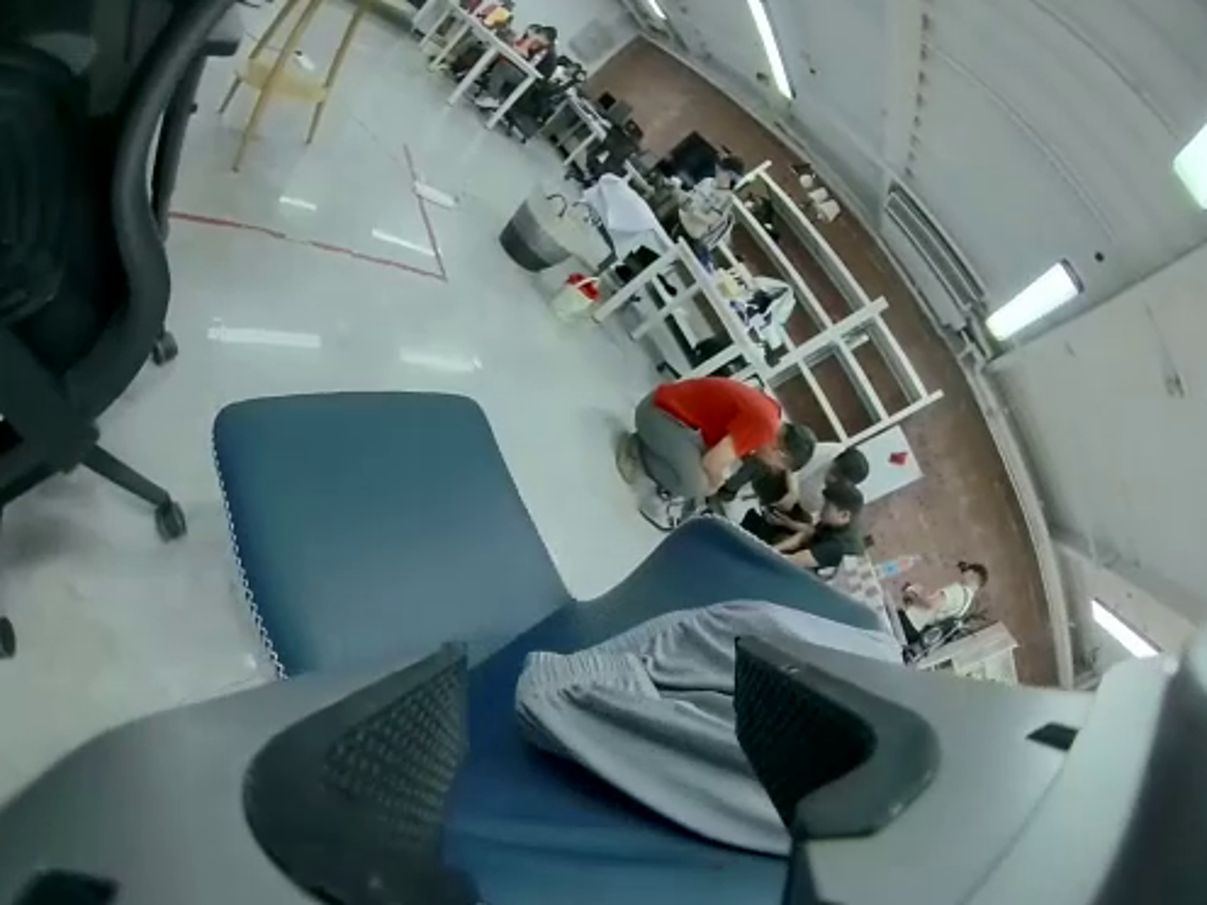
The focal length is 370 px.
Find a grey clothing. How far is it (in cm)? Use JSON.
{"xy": [672, 448], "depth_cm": 164.8}
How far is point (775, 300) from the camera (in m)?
2.545
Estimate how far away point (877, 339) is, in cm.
325.5
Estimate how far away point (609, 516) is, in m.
1.589
